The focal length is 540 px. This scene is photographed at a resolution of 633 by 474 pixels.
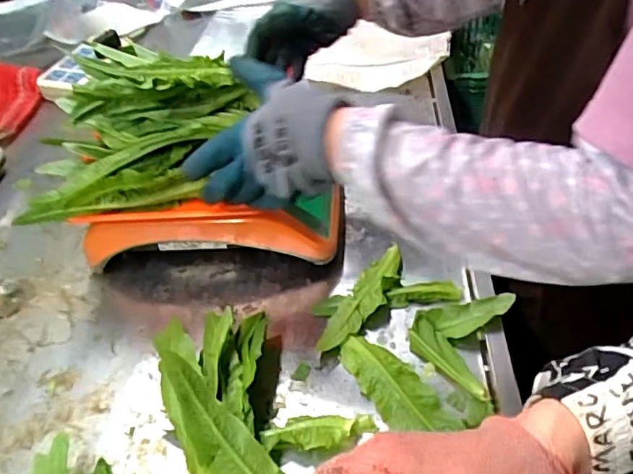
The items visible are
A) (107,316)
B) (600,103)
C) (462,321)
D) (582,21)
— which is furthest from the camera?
(107,316)

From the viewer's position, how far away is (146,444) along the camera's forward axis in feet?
1.605

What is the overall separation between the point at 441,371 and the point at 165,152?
0.341 meters

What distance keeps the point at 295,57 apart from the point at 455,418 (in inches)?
17.49

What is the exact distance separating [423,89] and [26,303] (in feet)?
2.022

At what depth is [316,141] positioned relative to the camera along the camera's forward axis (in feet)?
1.360

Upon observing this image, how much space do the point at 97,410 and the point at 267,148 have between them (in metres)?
0.303

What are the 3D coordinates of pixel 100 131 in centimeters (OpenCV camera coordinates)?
(-21.3, -10.3, 53.3)

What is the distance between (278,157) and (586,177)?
219 mm

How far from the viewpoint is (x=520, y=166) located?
349 millimetres

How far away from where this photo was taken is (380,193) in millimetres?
383

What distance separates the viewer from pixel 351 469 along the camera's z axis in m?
0.285

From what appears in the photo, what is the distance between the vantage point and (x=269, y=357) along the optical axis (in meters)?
0.544

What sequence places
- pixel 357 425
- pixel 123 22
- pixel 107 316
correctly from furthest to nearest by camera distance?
pixel 123 22 > pixel 107 316 > pixel 357 425

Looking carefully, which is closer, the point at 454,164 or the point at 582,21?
the point at 454,164

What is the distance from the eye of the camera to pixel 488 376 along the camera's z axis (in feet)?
1.683

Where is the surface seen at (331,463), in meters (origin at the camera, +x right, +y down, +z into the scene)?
(0.008, 0.122, 0.293)

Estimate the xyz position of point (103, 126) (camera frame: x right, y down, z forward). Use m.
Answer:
(-0.209, -0.108, 0.532)

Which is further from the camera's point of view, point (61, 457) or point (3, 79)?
point (3, 79)

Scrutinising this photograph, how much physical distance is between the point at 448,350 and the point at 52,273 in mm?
463

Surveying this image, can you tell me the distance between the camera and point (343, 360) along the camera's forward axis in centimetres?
53.0

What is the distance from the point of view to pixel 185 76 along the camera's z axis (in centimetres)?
50.4
